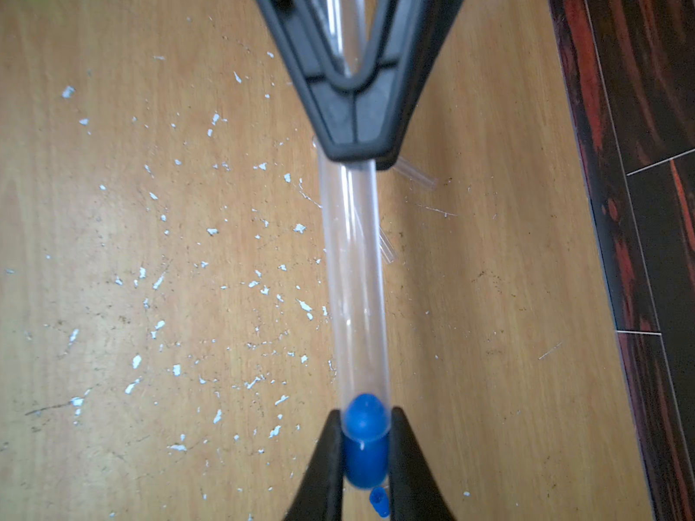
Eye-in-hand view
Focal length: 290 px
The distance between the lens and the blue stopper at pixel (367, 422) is 0.08 m.
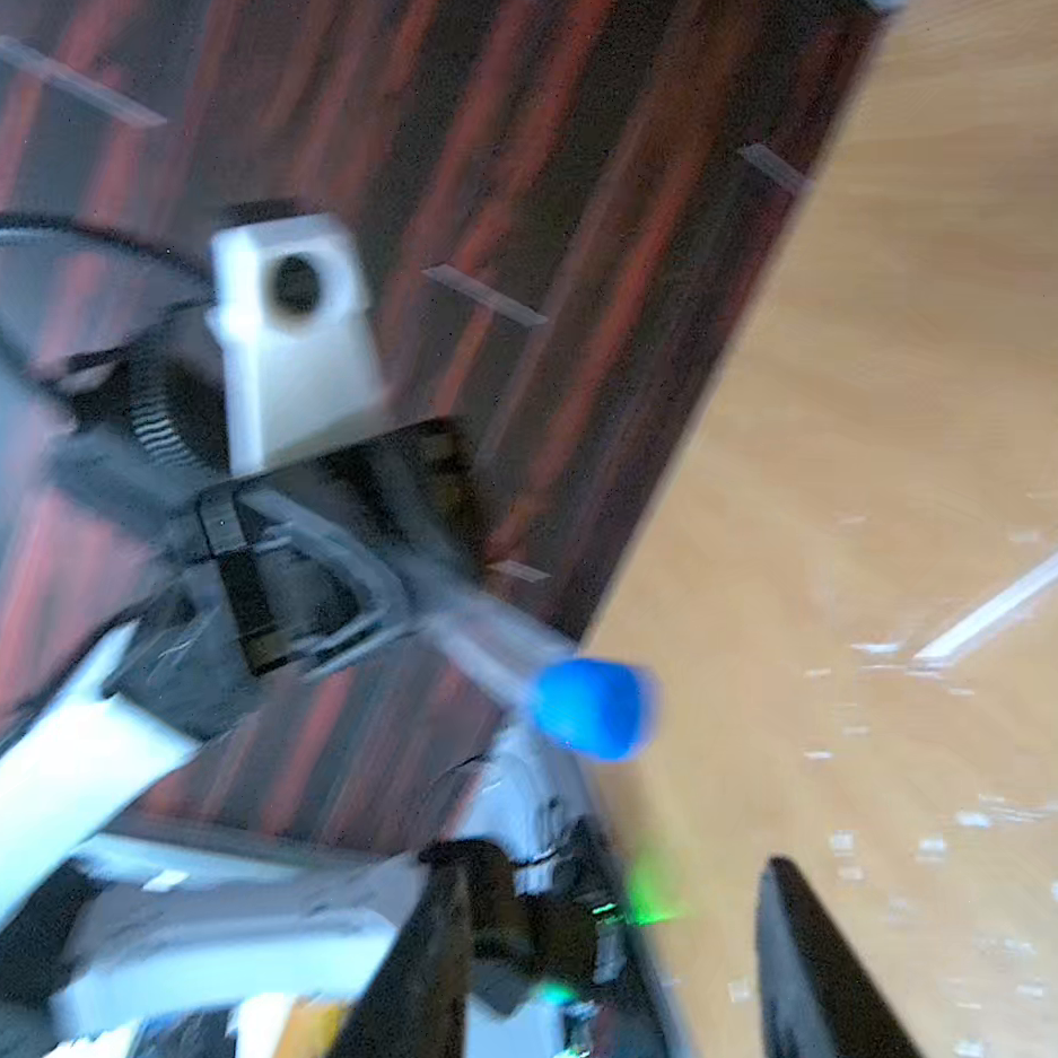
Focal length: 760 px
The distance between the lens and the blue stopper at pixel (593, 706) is 0.14 m.
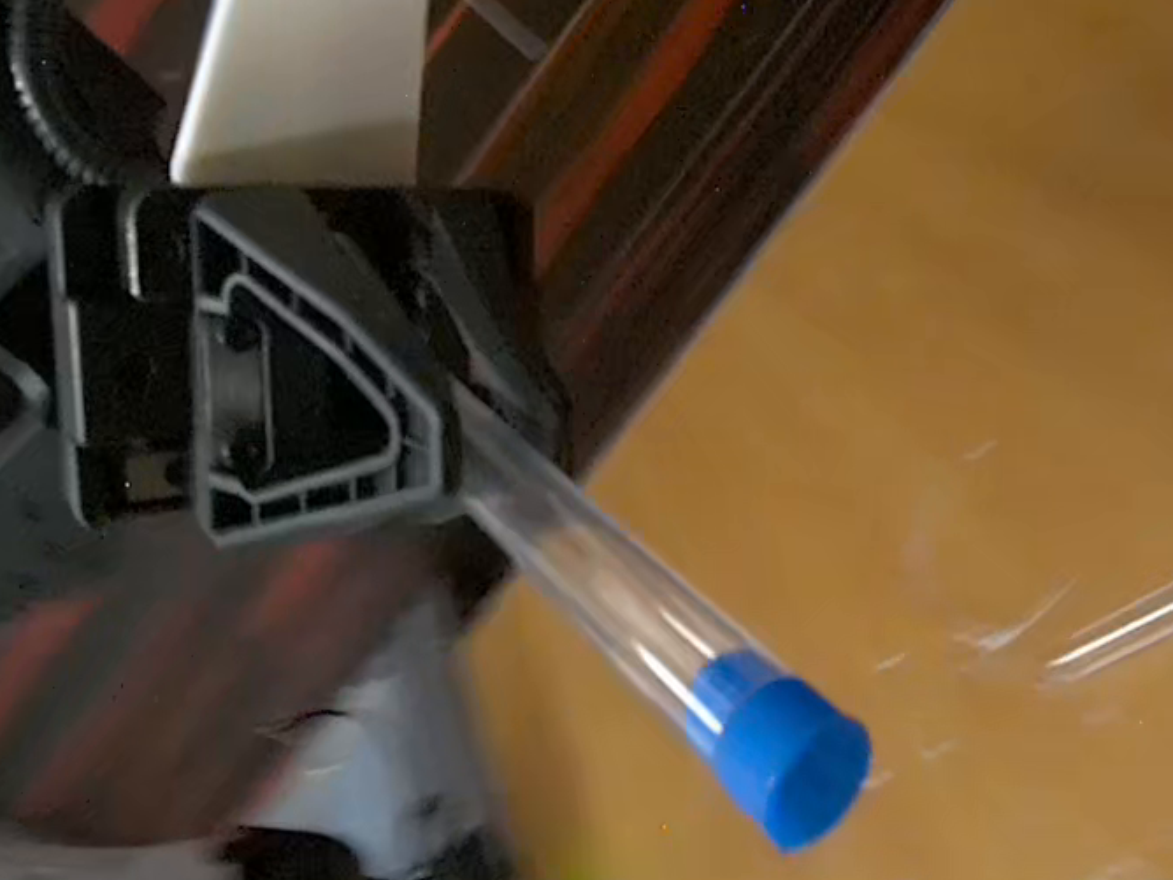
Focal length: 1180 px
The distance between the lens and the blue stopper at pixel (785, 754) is 0.14 m.
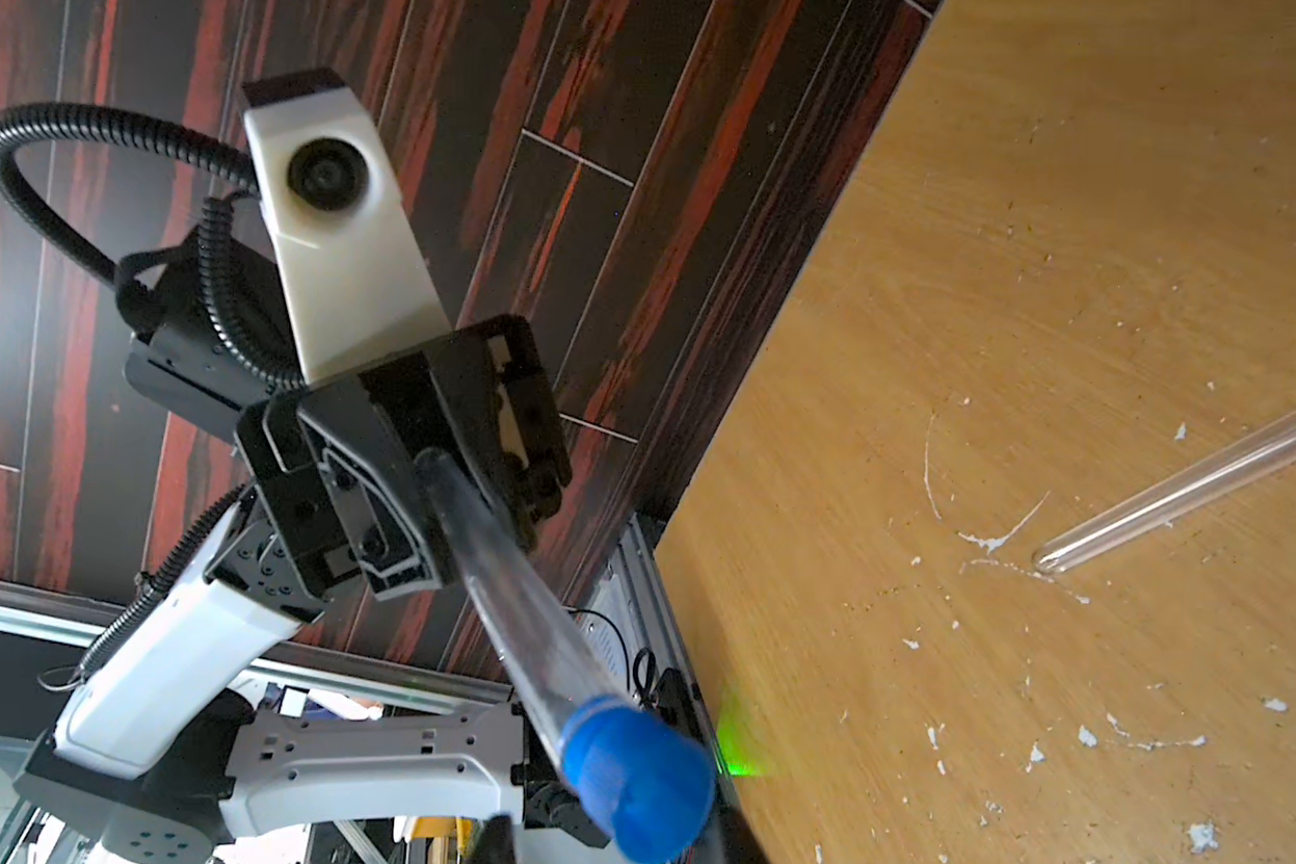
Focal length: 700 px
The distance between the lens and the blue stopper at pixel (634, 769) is 0.09 m.
